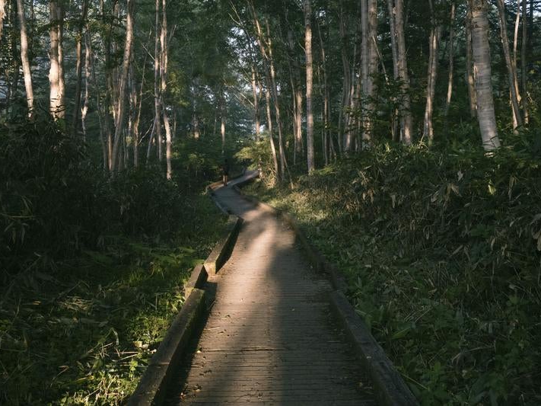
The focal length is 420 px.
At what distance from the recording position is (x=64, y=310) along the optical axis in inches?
186

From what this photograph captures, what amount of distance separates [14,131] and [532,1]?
24.7m

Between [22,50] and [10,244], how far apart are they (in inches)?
359

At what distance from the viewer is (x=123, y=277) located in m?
6.10

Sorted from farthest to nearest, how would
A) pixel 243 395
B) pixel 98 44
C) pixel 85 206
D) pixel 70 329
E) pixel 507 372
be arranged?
pixel 98 44, pixel 85 206, pixel 70 329, pixel 243 395, pixel 507 372

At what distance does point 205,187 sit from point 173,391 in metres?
27.8

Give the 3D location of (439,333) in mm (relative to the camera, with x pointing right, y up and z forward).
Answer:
(1588, -1224, 3951)

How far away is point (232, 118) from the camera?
59.8m

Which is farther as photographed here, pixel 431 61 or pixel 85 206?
pixel 431 61

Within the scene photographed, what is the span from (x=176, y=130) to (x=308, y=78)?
1382 inches

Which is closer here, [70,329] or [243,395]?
[243,395]

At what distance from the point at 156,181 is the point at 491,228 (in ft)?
24.4

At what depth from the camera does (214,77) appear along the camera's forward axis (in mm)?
31203

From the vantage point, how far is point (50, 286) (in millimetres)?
5153

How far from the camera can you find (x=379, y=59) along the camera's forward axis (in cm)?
1389

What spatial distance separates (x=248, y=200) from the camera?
21.7m

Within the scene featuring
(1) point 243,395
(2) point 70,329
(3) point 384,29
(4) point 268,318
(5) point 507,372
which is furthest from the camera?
(3) point 384,29

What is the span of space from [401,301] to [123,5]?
28.5 metres

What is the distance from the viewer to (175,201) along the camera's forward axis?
10.4 m

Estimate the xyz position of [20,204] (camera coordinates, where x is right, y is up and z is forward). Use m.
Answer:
(-2.98, -0.02, 4.91)

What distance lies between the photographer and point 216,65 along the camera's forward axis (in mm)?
30738

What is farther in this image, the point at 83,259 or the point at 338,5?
the point at 338,5

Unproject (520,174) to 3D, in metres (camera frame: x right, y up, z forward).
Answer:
(2.56, 0.29, 4.32)
